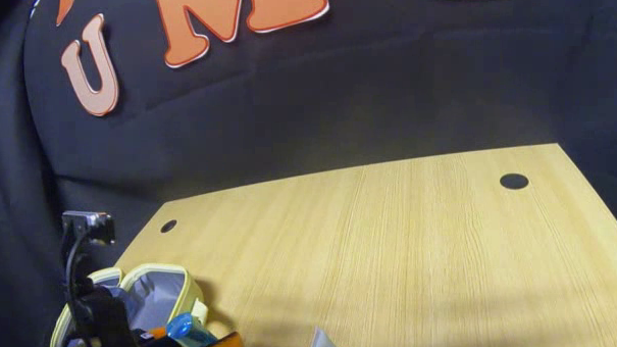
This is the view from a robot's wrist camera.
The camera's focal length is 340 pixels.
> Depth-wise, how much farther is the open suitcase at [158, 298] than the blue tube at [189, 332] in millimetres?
237 mm
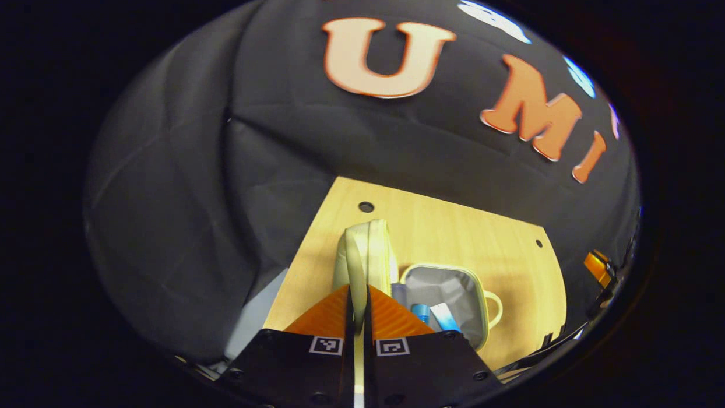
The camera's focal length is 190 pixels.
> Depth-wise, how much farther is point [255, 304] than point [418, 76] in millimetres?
627 mm
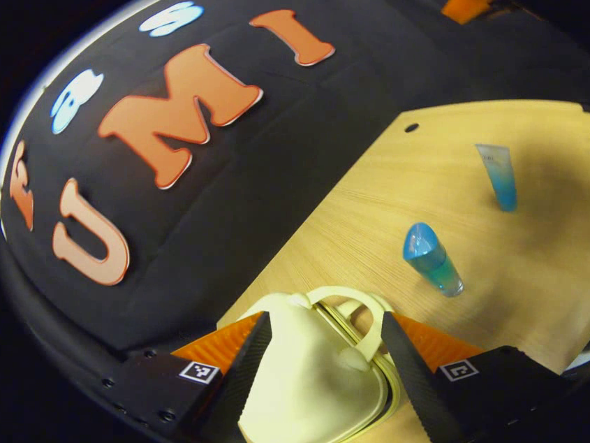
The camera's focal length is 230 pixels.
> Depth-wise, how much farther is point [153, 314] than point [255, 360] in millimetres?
451 mm
